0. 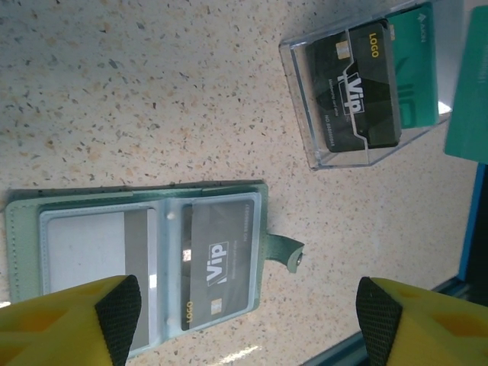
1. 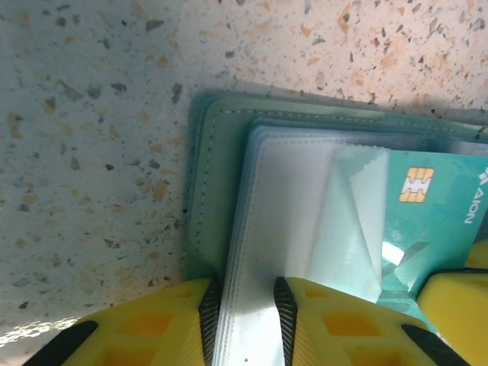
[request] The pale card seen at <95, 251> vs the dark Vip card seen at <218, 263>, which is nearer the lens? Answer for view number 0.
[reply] The pale card
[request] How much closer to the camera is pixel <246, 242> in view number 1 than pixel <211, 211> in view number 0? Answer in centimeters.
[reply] 11 cm
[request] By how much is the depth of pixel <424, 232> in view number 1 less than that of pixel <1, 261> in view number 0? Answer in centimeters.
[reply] 5 cm
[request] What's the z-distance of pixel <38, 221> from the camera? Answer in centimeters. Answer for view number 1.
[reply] 7 cm
